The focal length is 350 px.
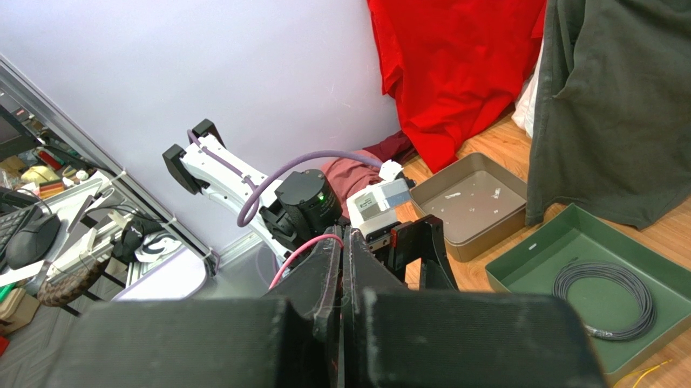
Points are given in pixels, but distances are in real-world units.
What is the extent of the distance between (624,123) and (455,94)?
1.386 feet

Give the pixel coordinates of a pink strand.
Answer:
[293, 255]

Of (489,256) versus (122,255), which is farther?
(122,255)

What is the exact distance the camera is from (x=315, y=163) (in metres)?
0.934

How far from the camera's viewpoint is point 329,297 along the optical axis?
0.076m

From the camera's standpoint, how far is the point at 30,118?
0.618 m

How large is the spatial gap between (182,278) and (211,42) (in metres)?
0.606

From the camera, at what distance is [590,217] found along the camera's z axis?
54.7 centimetres

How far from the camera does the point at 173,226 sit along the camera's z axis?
0.843 metres

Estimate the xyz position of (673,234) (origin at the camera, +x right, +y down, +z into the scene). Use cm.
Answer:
(51.1, 6.4, 53.0)

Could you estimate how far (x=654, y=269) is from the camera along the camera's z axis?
0.489 metres

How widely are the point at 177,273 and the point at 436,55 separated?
0.882 meters

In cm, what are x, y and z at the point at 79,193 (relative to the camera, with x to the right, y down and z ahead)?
(-51.8, 0.2, 68.3)

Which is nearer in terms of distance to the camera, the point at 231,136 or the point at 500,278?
the point at 500,278

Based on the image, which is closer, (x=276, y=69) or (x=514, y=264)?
(x=514, y=264)

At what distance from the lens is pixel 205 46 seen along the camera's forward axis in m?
0.706

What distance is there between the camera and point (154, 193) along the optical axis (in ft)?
2.667

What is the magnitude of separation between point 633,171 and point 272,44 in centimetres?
70.1
